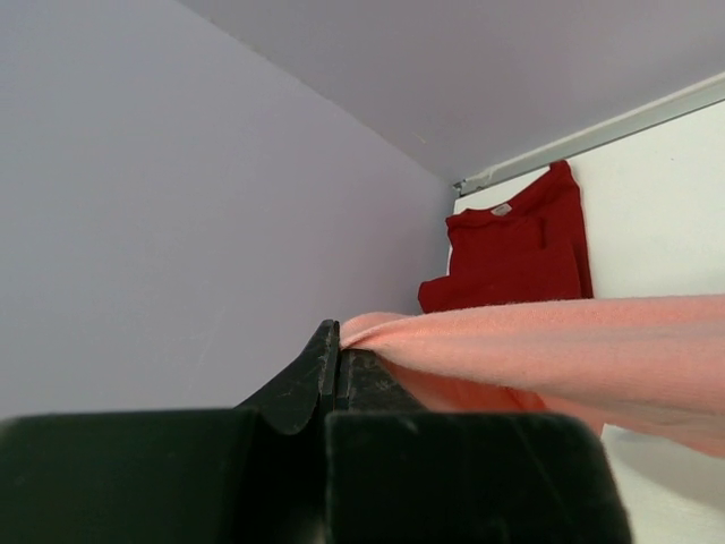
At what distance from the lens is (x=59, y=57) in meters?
0.402

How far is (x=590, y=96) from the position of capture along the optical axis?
1.700 ft

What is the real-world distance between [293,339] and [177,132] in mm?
255

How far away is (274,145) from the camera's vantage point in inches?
21.00

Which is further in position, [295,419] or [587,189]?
[587,189]

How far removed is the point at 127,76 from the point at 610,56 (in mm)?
496

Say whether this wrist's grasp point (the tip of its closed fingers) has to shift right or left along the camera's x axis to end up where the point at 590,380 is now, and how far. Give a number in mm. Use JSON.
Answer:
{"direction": "right", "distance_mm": 68}

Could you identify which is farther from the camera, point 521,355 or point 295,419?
point 521,355

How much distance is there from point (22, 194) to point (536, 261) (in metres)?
0.504

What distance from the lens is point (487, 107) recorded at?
56.4 cm

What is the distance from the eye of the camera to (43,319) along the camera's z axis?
36.2cm

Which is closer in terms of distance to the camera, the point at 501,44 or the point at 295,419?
the point at 295,419

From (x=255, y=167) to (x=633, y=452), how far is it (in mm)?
479

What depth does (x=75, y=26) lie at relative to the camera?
41.4cm

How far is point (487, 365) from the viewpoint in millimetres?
120

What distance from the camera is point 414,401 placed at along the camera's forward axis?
83mm

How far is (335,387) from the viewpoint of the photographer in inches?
3.54

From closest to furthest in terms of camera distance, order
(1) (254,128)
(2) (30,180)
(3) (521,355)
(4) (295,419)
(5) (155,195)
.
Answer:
(4) (295,419) < (3) (521,355) < (2) (30,180) < (5) (155,195) < (1) (254,128)

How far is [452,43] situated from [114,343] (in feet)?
1.499

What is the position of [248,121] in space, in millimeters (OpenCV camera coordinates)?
(-137, -183, 516)

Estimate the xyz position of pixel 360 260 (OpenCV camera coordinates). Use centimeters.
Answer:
(-0.7, -2.4, 58.9)

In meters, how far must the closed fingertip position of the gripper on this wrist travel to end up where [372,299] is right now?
0.439

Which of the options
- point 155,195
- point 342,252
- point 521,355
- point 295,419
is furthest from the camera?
point 342,252

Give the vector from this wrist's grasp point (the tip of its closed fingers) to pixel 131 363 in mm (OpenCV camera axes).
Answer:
(-206, 61, 249)

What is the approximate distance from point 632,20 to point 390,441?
0.533 m

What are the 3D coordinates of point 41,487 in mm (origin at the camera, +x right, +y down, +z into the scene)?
(-23, 15, 31)

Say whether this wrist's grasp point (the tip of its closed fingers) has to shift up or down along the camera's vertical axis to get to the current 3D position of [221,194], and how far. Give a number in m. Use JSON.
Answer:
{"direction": "up", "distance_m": 0.107}
